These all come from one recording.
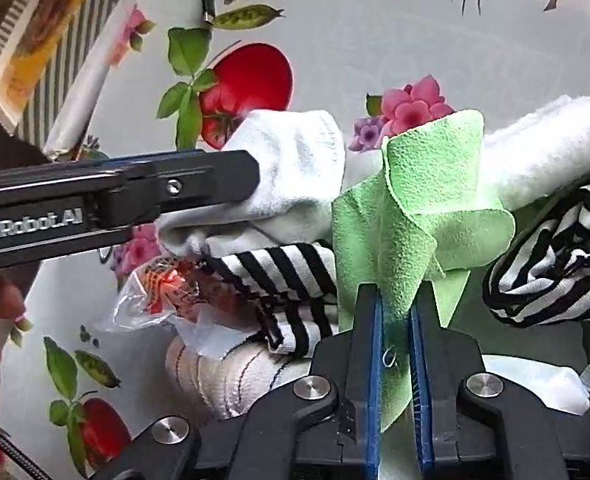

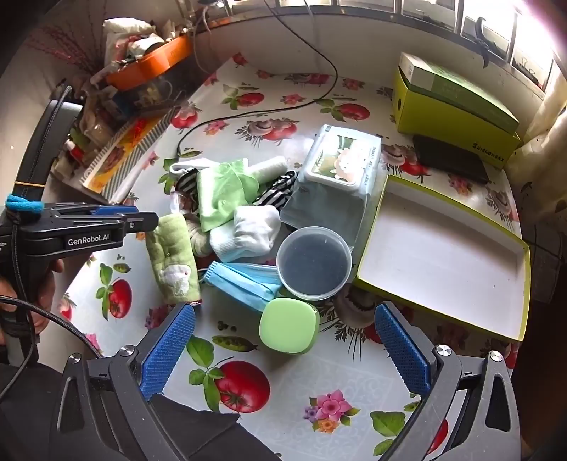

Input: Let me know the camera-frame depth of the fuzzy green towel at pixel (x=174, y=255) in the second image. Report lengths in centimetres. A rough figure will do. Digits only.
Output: 23
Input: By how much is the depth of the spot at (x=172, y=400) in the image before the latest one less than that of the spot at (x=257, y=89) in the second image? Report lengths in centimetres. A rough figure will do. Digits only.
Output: 21
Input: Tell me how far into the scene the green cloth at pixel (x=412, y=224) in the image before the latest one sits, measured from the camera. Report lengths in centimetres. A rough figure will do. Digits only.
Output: 11
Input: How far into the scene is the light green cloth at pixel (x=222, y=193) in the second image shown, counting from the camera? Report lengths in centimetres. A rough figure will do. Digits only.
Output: 26
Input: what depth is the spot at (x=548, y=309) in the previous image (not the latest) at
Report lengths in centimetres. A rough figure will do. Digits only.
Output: 13
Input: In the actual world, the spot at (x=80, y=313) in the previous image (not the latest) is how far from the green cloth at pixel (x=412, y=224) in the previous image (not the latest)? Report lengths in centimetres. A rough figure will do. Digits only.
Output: 28
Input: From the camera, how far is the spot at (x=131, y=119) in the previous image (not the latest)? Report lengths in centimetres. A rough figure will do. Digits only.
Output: 30
